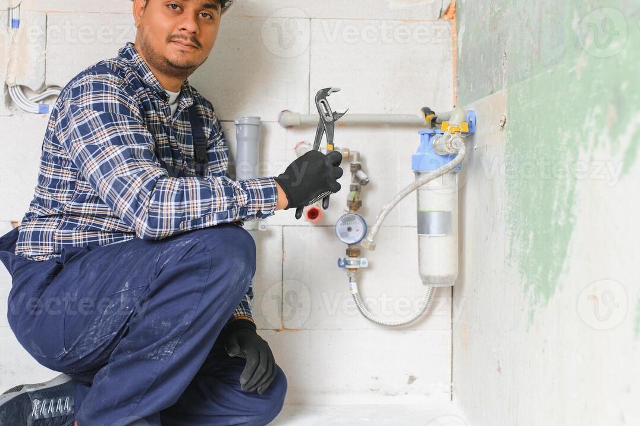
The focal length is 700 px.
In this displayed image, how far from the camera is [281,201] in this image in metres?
1.71

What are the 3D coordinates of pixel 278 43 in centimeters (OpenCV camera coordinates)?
(-13, -54, 220)

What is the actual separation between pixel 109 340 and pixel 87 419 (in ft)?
0.63

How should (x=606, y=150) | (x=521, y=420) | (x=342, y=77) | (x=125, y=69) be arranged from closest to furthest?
(x=606, y=150), (x=521, y=420), (x=125, y=69), (x=342, y=77)

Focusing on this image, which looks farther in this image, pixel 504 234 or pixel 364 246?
pixel 364 246

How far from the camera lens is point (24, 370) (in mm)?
2187

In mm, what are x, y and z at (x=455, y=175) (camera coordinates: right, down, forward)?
(382, -105, 1956)

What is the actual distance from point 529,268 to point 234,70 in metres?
1.16

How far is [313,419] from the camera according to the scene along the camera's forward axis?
2.08 metres

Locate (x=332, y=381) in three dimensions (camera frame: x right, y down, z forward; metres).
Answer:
(0.04, 0.54, 2.24)

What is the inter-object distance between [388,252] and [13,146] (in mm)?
1219

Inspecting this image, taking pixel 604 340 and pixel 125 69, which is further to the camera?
pixel 125 69

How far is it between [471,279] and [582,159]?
826 millimetres

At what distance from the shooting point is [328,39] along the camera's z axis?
220cm

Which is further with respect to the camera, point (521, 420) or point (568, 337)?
point (521, 420)

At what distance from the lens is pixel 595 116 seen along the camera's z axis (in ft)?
3.86

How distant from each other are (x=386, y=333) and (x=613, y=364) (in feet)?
3.77

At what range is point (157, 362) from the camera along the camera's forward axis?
167 cm

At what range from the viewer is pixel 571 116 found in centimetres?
128

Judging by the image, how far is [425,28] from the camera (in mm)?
2212

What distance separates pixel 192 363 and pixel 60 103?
0.77m

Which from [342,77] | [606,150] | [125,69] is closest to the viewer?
[606,150]

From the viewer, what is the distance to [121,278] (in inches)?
67.1
